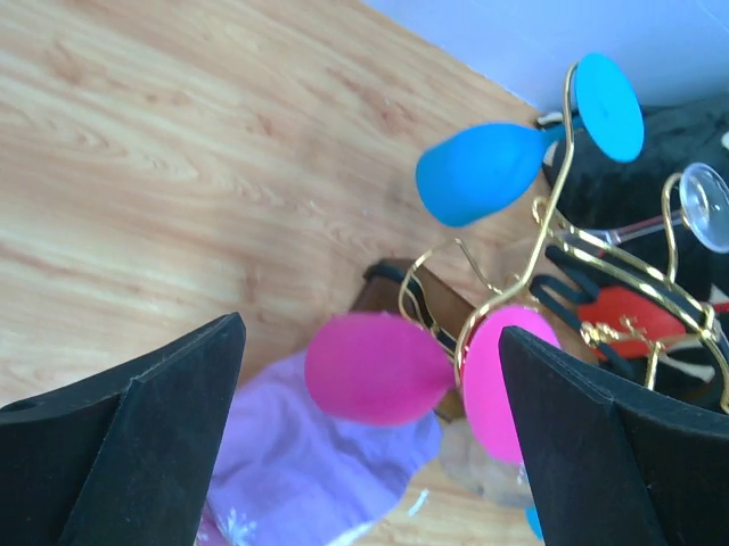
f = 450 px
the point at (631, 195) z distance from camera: 55.0 cm
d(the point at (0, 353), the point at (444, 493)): 43.9 cm
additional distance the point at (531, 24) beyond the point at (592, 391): 48.8 cm
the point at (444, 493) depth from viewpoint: 49.2 cm
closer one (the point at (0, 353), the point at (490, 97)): the point at (0, 353)
